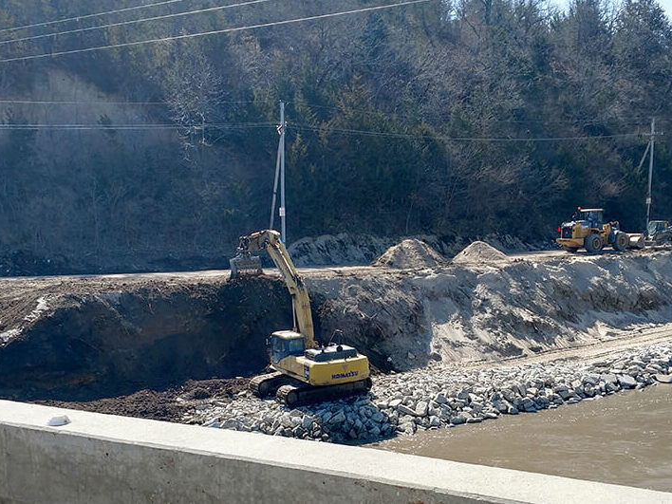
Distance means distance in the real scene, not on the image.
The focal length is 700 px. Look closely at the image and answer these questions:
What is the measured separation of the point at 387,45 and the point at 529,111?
10.9 metres

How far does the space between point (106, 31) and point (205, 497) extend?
39931 millimetres

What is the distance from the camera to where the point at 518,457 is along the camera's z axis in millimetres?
14588

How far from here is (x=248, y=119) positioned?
38.2 m

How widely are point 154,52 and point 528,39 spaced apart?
3130cm

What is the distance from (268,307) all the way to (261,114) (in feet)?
60.1

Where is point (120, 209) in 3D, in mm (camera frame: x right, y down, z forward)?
(-10535, -2090, 35059)

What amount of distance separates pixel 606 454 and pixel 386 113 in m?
32.0

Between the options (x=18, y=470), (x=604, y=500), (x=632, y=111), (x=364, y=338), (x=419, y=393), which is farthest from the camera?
(x=632, y=111)

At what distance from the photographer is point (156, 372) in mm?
19497

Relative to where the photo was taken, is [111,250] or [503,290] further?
[111,250]

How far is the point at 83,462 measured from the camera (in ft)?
19.6

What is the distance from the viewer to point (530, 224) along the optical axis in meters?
43.0

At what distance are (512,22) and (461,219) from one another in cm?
3007

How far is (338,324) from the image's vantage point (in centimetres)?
2246

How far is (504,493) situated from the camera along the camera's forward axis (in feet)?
14.8

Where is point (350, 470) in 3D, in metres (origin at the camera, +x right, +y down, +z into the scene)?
(0.11, 1.55, 5.00)

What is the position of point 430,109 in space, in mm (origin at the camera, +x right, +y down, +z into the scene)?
(6107, -9189, 45214)

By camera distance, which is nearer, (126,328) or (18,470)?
(18,470)

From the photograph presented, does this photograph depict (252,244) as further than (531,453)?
Yes

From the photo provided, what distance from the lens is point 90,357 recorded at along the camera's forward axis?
1894 cm

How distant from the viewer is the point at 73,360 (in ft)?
61.2

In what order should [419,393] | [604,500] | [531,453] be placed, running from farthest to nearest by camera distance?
[419,393] > [531,453] > [604,500]
